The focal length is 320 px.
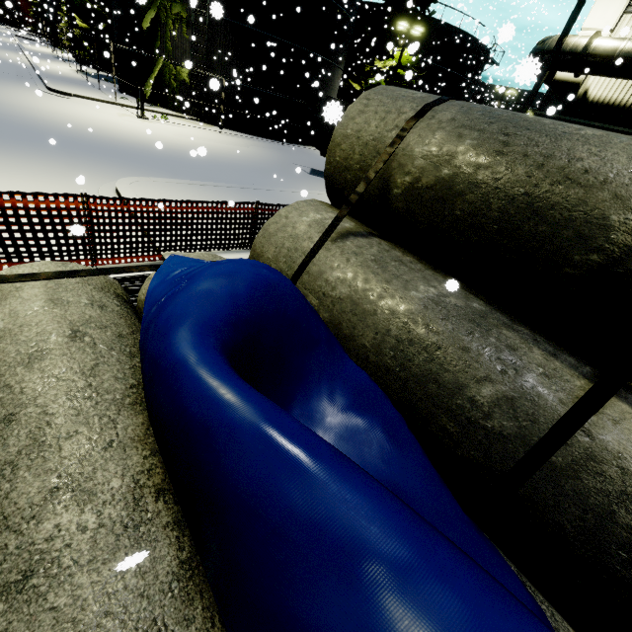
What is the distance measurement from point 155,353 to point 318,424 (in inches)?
32.4

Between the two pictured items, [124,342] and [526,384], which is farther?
[526,384]

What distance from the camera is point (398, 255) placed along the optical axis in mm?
3988

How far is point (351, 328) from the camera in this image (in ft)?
11.9

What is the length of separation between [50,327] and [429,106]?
4.46 metres

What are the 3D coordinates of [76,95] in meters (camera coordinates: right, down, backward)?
(-14.01, -12.91, -18.48)

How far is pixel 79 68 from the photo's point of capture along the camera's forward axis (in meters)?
32.5

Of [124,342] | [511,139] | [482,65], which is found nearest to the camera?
[124,342]

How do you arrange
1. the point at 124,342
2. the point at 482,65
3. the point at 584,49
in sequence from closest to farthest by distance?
the point at 124,342 → the point at 584,49 → the point at 482,65

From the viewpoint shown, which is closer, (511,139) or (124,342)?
(124,342)

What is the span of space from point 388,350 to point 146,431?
2403 millimetres

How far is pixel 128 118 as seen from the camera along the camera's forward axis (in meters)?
17.5

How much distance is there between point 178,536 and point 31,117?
1843 centimetres

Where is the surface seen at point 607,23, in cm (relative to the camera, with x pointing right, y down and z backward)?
(976, -979, -1057)

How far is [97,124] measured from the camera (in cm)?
1467

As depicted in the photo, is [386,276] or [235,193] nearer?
[386,276]

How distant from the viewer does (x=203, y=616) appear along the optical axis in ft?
3.34

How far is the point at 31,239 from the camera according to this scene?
4719 mm

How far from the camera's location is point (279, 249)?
15.0 ft

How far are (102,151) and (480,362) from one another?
1417 centimetres

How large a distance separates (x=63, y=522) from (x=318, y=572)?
934mm

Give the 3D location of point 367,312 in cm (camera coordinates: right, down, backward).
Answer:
(58, -4, -354)

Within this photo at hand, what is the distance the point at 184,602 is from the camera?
3.34ft
